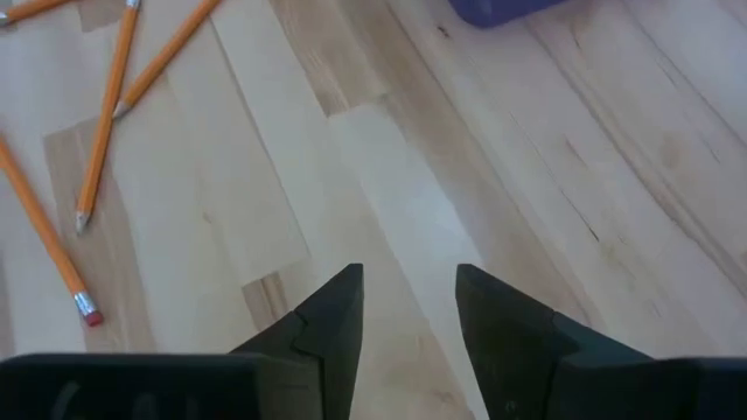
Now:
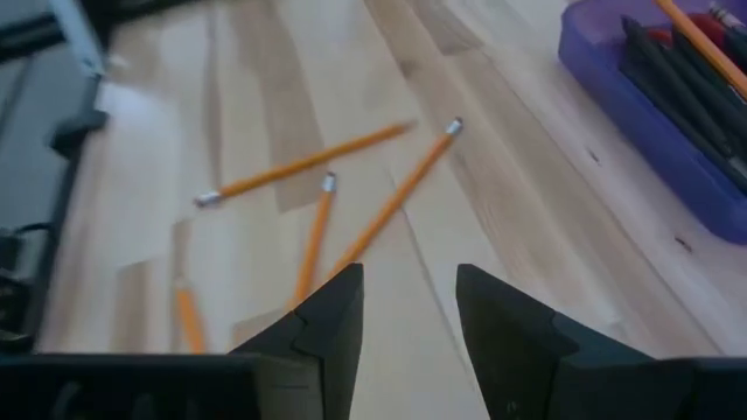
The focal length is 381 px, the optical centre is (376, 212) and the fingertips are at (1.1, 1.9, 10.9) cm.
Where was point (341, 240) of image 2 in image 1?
[150, 50]
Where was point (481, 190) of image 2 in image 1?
out of view
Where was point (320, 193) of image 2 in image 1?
[124, 9]
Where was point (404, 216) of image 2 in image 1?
[212, 26]
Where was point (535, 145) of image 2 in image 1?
out of view
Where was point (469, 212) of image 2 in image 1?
[273, 18]
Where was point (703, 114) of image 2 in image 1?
out of view
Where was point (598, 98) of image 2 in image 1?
out of view
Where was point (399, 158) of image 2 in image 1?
out of view
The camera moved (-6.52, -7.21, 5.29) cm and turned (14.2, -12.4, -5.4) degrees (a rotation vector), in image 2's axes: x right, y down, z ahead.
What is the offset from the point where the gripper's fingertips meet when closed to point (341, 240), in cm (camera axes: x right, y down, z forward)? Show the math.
Match in image 1: (150, 50)
Lens distortion: small
Corrected for the turn = (150, 50) rotated by (-14.2, 12.4, 5.4) degrees = (271, 149)
Parallax in y = 149 - 240 = -91 px
Pixels from centre = 149 - 212 = -63 px
Depth = (focal length * move down - pixels from centre * move ahead) / parallax = (381 * (-7.21) - (-63) * 5.29) / (-91) = (-2747.01 - (-333.27)) / (-91) = -2413.74 / (-91) = 26.5 cm
Right of the camera = (x - centre x) * depth / focal length = (341 - 376) * 26.5 / 381 = -2.4 cm
Down from the camera = (y - centre y) * depth / focal length = (240 - 212) * 26.5 / 381 = 1.9 cm
Offset = (right, down, depth) - fingertips = (-2.4, 1.9, 26.5) - (1.1, 1.9, 10.9) = (-3.5, 0.0, 15.6) cm
Is that point where the fingertips would close? no
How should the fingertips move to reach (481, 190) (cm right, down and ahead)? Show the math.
Match in image 1: out of view, so can't triangulate
Depth by eye: about 26.6 cm
Right of the camera = (x - centre x) * depth / focal length = (481 - 376) * 26.6 / 381 = 7.3 cm
Down from the camera = (y - centre y) * depth / focal length = (190 - 212) * 26.6 / 381 = -1.5 cm
Offset = (right, down, depth) - fingertips = (7.3, -1.5, 26.6) - (1.1, 1.9, 10.9) = (6.2, -3.4, 15.7) cm
Is that point where the fingertips would close? no
